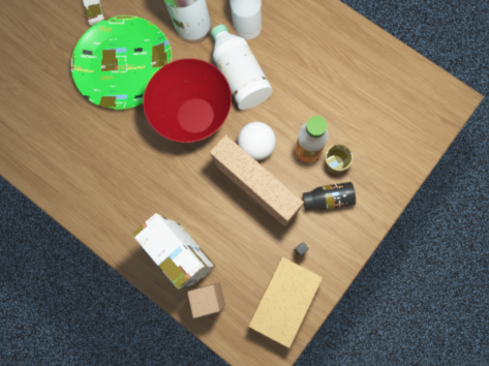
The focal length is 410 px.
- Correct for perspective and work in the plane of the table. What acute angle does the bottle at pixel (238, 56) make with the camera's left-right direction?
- Roughly 63°
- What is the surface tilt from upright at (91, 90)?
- Roughly 61°
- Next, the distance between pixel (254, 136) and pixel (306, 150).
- Roughly 0.091 m
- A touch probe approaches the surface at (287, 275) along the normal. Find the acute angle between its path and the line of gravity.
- Roughly 0°
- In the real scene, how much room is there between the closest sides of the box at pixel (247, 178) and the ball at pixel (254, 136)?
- Roughly 0.006 m
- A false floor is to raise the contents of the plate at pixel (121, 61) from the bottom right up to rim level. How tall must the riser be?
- Roughly 0.016 m
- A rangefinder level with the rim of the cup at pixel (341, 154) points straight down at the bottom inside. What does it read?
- Roughly 0.049 m
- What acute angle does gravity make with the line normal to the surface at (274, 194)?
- Roughly 0°
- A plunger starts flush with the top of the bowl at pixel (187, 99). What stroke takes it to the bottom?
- Roughly 0.075 m
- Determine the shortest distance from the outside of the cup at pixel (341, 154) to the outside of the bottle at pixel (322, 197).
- Roughly 0.019 m
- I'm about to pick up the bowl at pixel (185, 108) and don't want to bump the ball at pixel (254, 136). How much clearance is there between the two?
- Roughly 0.033 m
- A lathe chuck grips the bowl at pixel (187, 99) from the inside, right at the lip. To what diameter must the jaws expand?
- Roughly 0.145 m
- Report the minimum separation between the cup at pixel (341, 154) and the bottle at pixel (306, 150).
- Roughly 0.007 m
